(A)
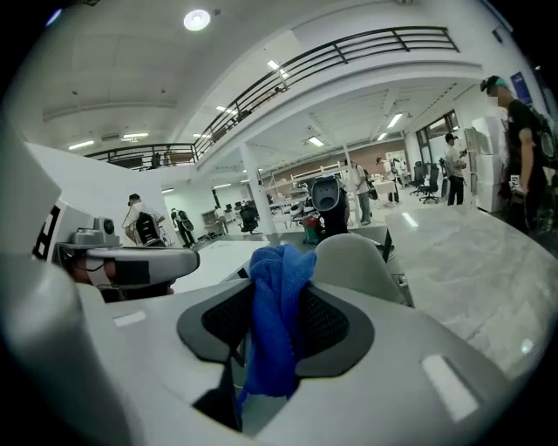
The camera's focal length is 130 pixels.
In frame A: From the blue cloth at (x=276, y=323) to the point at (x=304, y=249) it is 7.1 feet.
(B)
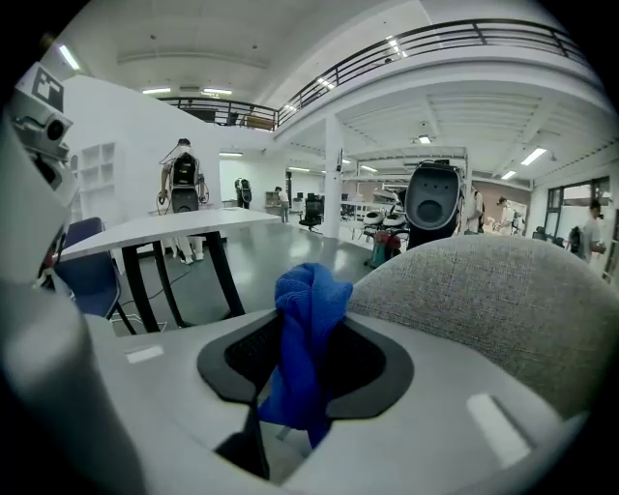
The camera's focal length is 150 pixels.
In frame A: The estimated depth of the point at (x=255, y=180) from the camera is 9.8 feet.
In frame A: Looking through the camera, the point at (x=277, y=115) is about 7.0 feet away.
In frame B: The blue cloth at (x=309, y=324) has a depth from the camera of 0.3 feet.
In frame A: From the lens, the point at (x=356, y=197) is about 7.2 feet away.
